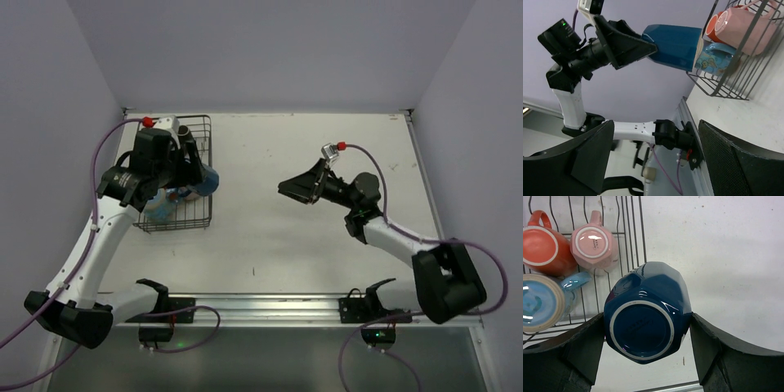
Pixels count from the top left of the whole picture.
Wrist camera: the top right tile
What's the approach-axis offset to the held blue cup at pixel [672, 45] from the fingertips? 7.0 in
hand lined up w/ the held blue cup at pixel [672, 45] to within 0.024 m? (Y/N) N
